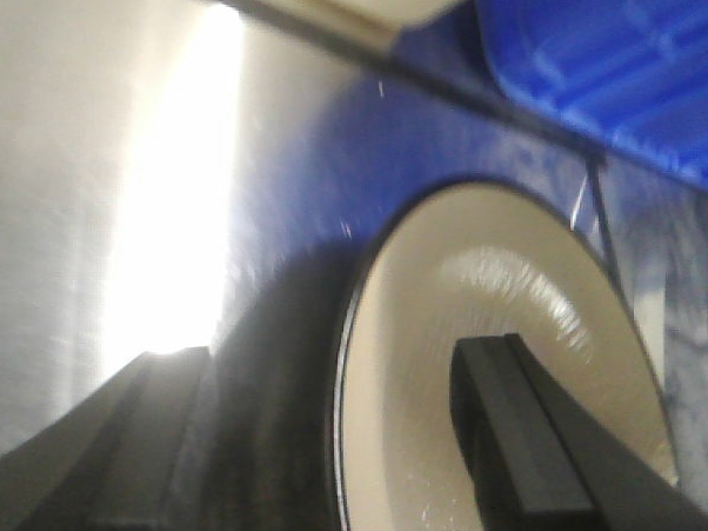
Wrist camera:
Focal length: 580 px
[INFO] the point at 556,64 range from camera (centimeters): 34.4
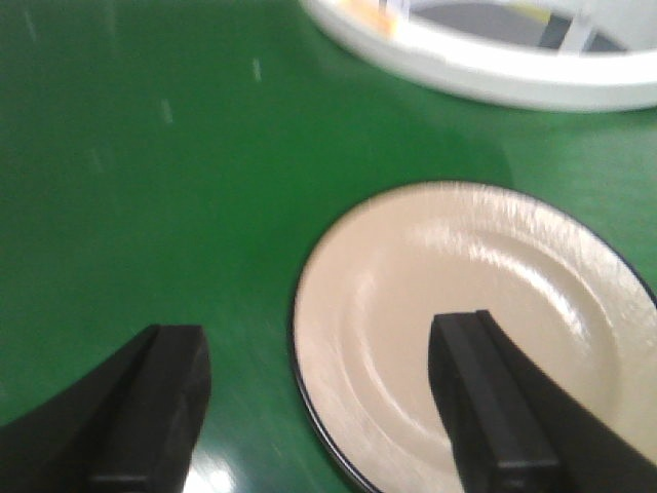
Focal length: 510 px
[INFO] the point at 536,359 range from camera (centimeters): 32.2
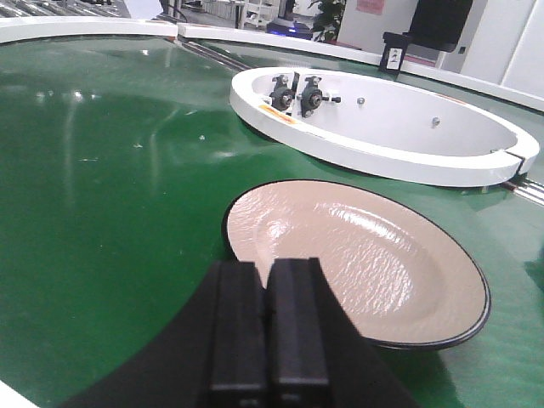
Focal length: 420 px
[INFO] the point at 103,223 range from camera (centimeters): 39.3
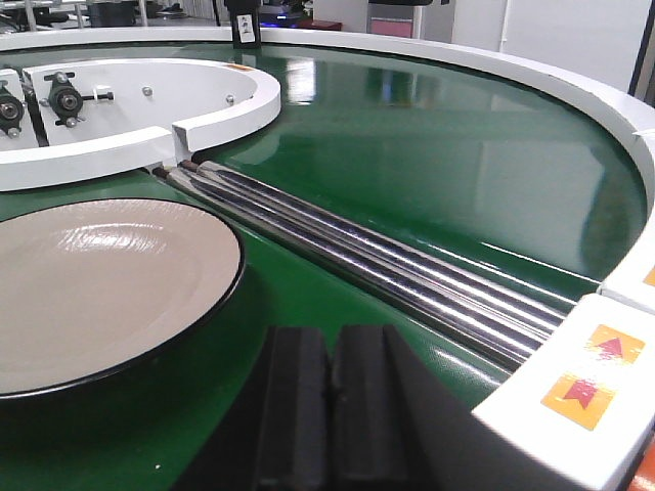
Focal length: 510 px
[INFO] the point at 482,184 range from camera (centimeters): 59.6
